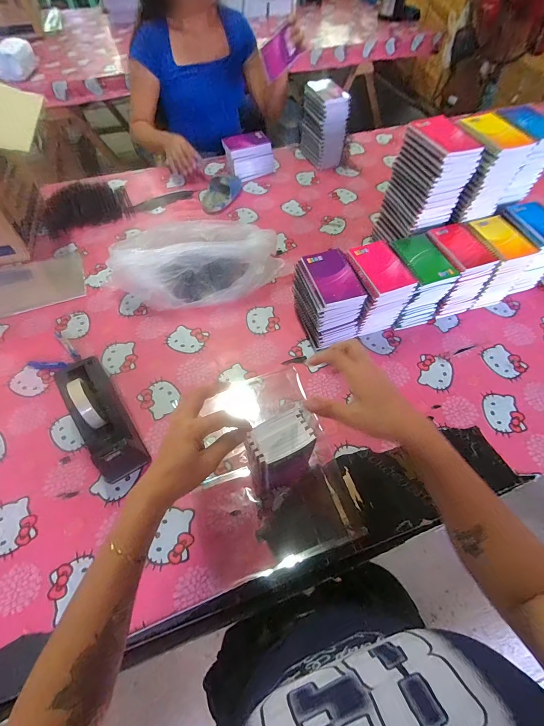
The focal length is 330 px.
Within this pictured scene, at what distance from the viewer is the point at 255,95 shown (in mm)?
1197

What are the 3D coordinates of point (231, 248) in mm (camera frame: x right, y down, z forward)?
(-91, -255, 743)

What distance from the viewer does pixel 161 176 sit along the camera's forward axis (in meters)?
1.097

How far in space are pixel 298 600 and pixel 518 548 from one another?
302mm

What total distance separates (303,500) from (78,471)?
0.395m

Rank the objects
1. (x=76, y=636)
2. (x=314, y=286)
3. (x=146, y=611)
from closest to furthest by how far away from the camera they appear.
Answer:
(x=76, y=636) → (x=146, y=611) → (x=314, y=286)

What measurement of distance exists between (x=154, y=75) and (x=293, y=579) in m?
1.437

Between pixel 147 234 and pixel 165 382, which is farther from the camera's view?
pixel 147 234

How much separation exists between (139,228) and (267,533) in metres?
0.870

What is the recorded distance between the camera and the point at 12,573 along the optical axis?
0.504 meters

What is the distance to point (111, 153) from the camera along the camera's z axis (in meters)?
1.979

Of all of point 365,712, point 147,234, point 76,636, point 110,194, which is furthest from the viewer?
point 110,194

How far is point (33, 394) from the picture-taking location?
0.663 m

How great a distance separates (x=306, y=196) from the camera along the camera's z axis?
3.376 ft

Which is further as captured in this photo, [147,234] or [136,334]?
[147,234]

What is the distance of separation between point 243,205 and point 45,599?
1.002 meters

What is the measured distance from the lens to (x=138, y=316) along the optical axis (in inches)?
30.43

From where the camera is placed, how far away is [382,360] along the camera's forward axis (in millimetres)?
709

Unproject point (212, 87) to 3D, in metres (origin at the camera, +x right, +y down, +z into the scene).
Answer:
(-0.205, -0.948, 1.143)

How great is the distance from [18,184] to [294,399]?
943 millimetres

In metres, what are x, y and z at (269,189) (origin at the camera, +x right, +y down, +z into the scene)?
(-0.009, -0.555, 1.062)

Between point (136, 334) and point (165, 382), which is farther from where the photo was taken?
point (136, 334)

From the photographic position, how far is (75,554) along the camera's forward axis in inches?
20.32
